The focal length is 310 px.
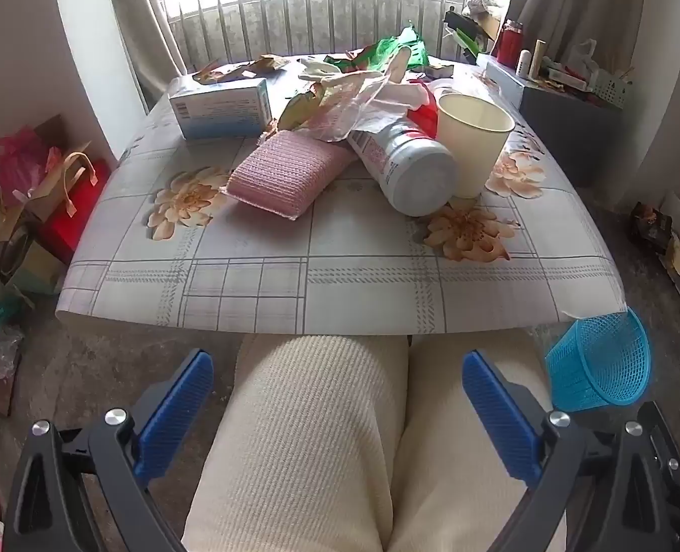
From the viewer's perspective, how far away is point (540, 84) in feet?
2.34

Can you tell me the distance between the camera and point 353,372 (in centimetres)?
19.8

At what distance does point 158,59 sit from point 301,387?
1409 millimetres

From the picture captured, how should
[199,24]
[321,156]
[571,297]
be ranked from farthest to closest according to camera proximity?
[199,24] > [321,156] > [571,297]

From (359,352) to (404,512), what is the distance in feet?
0.43

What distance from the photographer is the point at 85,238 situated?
26.4cm

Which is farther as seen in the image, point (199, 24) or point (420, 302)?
point (199, 24)

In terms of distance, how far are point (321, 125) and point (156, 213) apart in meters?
0.19

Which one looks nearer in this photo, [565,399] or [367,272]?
[367,272]

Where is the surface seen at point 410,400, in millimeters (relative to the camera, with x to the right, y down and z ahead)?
(57, 100, 229)

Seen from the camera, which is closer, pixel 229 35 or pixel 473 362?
pixel 473 362

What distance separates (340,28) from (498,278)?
2.13 meters

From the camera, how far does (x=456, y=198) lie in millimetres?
274

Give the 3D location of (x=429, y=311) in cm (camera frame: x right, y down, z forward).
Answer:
(6.3, 2.5, 21.2)

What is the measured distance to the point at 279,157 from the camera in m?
0.27

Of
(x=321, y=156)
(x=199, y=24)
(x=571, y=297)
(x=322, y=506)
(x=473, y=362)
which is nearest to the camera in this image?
(x=473, y=362)

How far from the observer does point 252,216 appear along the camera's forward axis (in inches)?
10.50

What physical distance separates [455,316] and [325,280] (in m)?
0.10

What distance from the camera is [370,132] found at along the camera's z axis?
0.768 ft

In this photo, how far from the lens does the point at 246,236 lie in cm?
25.4

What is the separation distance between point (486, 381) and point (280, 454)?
13.7 cm

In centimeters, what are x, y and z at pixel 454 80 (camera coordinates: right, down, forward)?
(21.8, -36.4, 46.6)

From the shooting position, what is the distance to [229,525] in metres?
0.14
